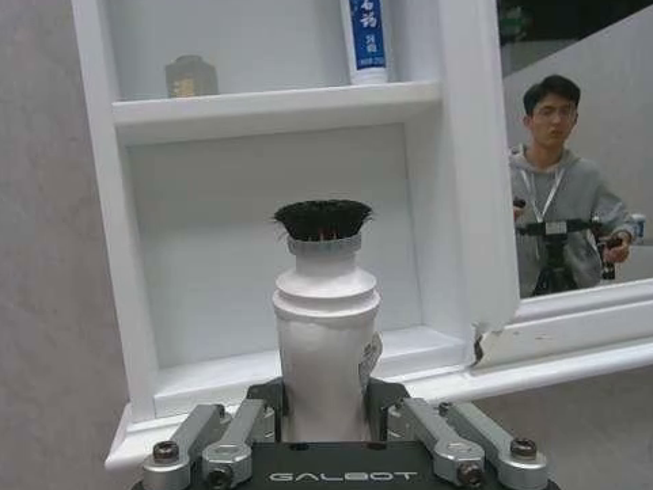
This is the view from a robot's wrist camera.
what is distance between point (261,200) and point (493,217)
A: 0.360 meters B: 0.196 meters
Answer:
B
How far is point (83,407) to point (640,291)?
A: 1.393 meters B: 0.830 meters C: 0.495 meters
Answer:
C
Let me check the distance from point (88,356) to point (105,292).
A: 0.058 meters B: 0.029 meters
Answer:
A
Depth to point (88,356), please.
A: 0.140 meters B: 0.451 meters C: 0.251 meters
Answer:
B
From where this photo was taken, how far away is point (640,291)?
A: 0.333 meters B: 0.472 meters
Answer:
B
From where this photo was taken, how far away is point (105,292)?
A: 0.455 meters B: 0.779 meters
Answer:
A
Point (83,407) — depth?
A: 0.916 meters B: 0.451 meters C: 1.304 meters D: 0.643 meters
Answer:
B
